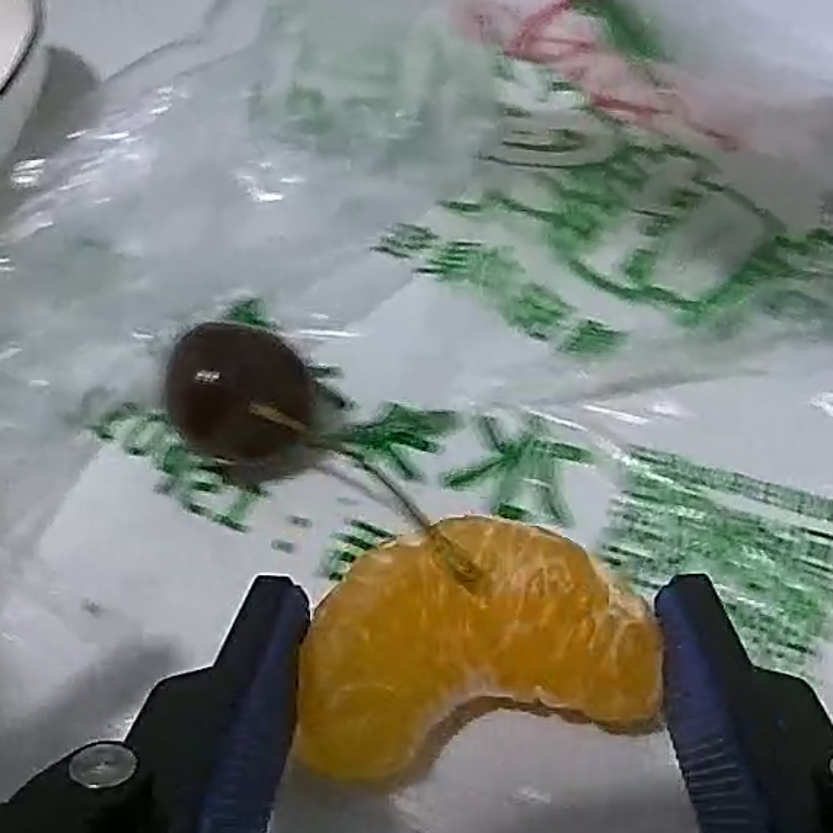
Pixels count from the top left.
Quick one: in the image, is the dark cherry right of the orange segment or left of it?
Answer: left
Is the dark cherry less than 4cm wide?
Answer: yes
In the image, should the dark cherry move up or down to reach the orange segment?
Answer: down
